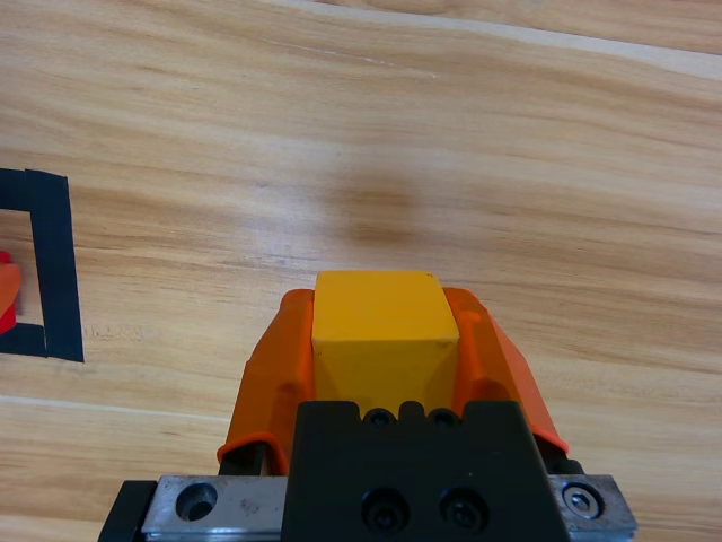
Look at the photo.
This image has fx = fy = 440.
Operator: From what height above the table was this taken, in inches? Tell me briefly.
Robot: The camera is at 8.5 inches.
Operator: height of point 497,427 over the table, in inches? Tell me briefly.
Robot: It's 5.9 inches up.
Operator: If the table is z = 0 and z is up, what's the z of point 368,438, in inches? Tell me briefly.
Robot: Its height is 6.0 inches.
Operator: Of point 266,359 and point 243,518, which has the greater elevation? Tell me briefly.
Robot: It's point 243,518.
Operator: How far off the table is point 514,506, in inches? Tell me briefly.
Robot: It's 6.5 inches up.
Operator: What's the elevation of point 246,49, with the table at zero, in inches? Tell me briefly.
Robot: Its height is 0.0 inches.
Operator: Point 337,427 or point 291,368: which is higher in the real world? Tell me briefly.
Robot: Point 337,427 is higher.
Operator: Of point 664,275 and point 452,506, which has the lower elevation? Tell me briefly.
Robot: It's point 664,275.
